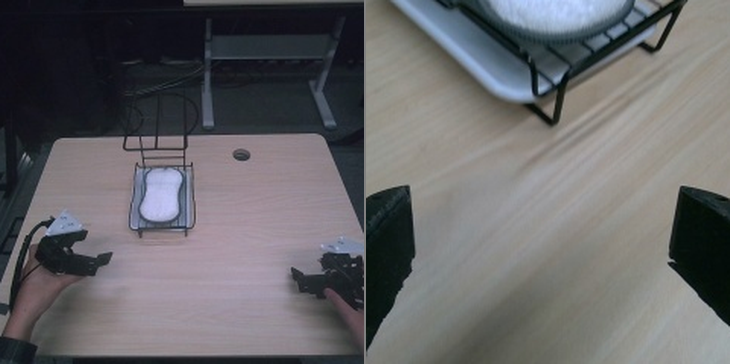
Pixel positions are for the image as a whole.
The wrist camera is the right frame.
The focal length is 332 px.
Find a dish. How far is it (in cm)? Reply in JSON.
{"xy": [555, 14], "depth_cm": 17.9}
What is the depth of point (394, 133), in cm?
19.8
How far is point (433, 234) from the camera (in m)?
0.169
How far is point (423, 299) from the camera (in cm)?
15.3
